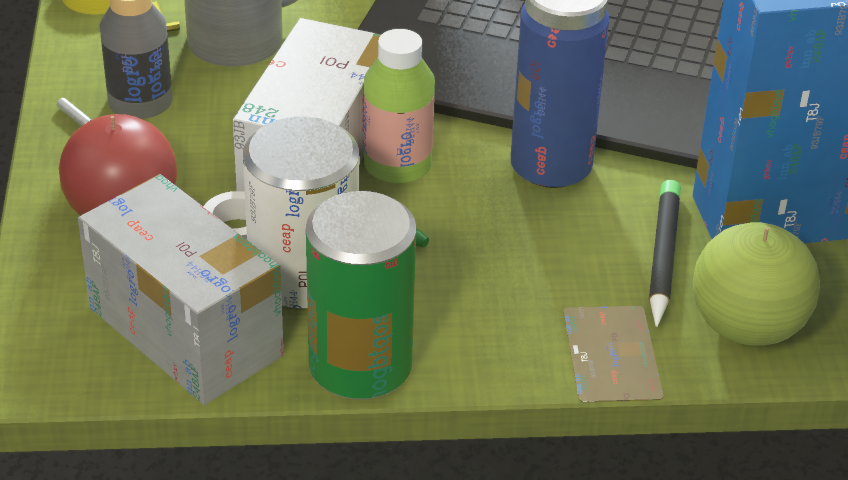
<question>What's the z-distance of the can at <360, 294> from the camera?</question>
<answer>approximately 42.2 inches</answer>
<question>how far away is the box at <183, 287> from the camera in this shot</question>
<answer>approximately 43.0 inches</answer>
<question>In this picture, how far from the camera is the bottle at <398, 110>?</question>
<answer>approximately 49.5 inches</answer>
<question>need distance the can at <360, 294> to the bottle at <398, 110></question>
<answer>approximately 8.7 inches</answer>
